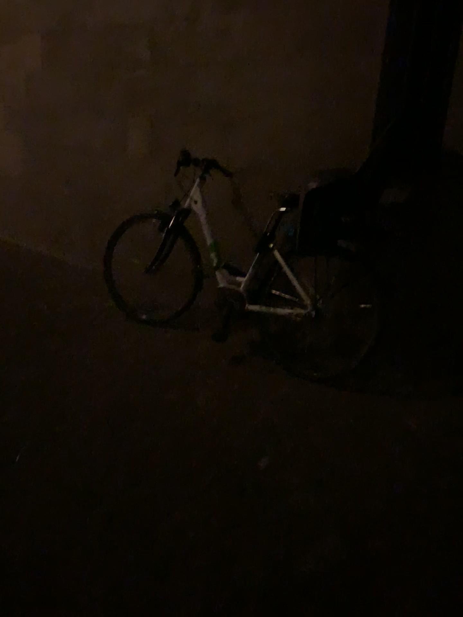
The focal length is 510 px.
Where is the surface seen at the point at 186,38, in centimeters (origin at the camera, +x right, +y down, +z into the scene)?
(-28, -165, 322)

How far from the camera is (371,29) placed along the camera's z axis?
2.53 metres

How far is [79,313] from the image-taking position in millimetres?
3389

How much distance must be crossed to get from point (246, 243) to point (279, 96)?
903mm

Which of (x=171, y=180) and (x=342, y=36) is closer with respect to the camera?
(x=342, y=36)

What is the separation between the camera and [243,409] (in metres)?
2.41

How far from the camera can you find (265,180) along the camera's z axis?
3.09 metres

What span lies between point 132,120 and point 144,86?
252mm

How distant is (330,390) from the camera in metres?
2.59

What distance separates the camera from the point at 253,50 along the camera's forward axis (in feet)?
9.69

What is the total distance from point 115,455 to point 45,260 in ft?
9.21

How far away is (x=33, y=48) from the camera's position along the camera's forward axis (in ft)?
13.5

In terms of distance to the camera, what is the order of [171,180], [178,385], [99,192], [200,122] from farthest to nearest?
[99,192]
[171,180]
[200,122]
[178,385]

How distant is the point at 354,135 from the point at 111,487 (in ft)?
6.82

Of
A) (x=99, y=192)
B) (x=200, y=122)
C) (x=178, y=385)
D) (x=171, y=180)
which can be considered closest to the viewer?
(x=178, y=385)

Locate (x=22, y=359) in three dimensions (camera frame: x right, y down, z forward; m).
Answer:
(-1.15, 0.32, 2.83)

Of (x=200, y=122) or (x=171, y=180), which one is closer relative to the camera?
(x=200, y=122)

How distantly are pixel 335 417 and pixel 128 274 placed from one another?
2.16 metres

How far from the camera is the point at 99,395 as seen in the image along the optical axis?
2.50 metres

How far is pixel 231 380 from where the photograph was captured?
265 cm

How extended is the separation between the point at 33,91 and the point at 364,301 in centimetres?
333

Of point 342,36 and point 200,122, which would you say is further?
point 200,122

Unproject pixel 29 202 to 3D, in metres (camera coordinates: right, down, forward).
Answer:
(-1.84, -0.91, 4.68)
